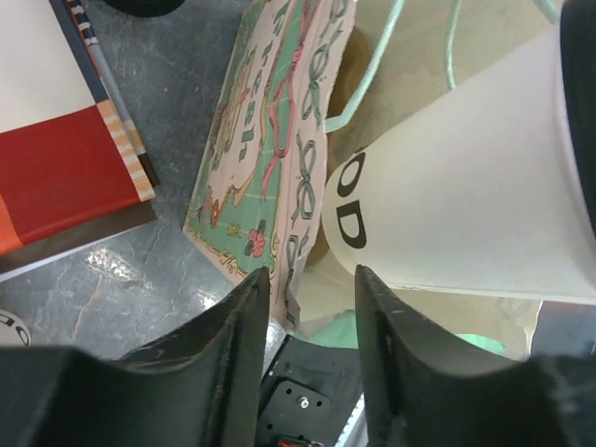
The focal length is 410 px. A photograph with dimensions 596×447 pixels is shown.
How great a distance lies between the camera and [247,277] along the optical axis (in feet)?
0.43

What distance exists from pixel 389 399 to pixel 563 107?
0.233ft

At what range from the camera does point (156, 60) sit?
1.151 ft

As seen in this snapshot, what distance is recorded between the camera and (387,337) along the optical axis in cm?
8.5

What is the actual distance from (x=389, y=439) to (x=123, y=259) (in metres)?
0.33

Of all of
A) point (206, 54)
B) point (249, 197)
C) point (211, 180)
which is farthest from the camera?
point (206, 54)

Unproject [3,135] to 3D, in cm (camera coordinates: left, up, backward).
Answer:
(22.4, 6.7, -31.6)

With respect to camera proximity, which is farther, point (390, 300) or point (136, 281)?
point (136, 281)

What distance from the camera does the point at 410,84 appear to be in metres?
0.30

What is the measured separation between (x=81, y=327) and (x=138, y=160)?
15.1cm

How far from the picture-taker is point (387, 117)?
12.86 inches

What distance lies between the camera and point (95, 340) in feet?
1.18

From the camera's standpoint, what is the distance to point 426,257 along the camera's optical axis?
0.444ft

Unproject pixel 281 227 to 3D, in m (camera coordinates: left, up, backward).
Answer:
(0.006, -0.001, -0.154)

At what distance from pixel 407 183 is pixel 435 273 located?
0.03 meters

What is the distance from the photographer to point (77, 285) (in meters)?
0.35

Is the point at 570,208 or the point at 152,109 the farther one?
the point at 152,109

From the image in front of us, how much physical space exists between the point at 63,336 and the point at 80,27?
0.25 metres

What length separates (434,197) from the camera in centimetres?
12.4

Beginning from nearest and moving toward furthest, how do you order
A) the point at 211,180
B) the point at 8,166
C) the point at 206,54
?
the point at 211,180, the point at 8,166, the point at 206,54

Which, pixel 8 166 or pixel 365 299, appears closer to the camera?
pixel 365 299

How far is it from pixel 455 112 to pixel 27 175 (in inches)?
12.93

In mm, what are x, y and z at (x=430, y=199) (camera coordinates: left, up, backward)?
(-42, 8, -126)
